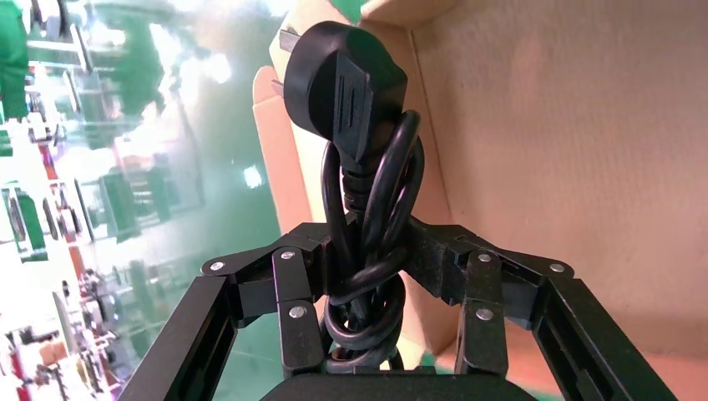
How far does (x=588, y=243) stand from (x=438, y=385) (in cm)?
18.6

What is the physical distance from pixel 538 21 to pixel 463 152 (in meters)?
0.088

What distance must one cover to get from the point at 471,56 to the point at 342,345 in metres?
0.195

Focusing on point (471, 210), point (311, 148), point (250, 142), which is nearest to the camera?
point (471, 210)

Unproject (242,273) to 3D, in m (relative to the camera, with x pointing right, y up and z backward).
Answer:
(-0.036, -0.022, -0.117)

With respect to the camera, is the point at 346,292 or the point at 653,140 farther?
the point at 653,140

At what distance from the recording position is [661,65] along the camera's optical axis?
0.575 feet

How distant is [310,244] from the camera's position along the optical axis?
13.3 centimetres

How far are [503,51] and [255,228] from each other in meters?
0.405

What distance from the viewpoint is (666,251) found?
0.622 feet

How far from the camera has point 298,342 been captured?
3.41 inches

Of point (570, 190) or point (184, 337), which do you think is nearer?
point (184, 337)

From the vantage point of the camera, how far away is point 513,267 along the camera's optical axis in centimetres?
12.2

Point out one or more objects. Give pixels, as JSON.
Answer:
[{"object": "coiled cord", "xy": [368, 210]}]

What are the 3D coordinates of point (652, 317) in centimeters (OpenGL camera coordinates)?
(16.6, -6.3, -20.0)

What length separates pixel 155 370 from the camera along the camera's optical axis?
8.0cm

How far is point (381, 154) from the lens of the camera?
13.3 centimetres

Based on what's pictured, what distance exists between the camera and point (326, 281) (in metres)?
0.135
